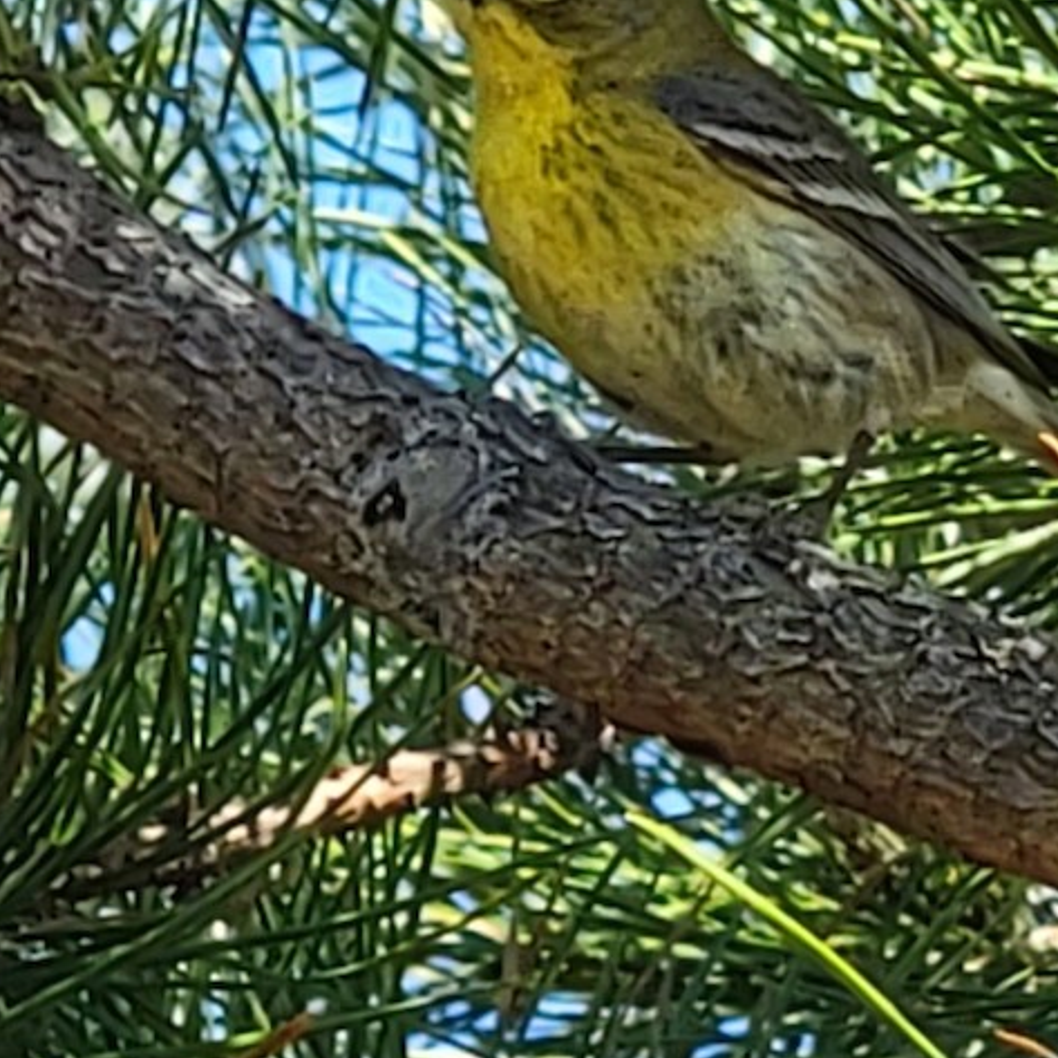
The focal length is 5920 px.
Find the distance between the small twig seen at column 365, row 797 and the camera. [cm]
63.0
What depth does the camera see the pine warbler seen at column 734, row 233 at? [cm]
76.0
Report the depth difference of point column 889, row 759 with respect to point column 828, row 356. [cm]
-18.2
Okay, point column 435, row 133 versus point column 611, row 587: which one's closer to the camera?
point column 611, row 587
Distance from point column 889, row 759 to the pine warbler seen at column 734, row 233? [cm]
20.5
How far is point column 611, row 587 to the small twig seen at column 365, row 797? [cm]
7.5
